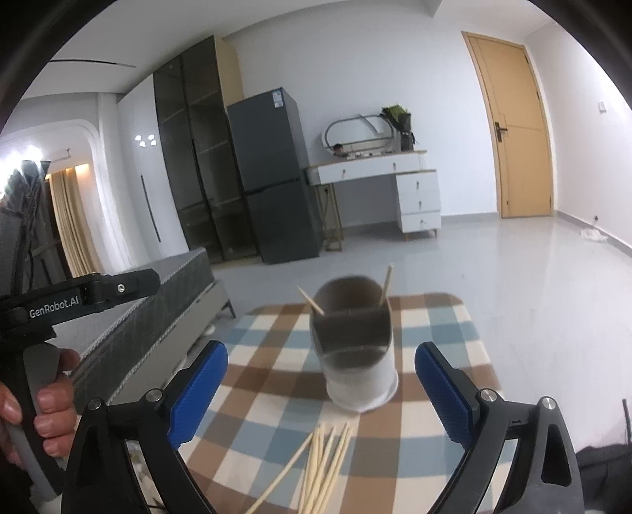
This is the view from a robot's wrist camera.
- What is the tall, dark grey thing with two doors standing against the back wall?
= A refrigerator
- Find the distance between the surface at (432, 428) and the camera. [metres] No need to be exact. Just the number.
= 0.3
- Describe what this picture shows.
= A gripper with blue pads is held over a checked cloth with a container and some thin wooden sticks on it, in a bright room with a bed, a fridge, a dressing table and a wooden door.
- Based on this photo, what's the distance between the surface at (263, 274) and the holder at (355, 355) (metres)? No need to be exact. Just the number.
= 1.7
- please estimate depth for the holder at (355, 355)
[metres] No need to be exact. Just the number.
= 0.3
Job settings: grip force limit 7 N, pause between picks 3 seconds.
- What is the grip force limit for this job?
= The grip force limit is 7 N.
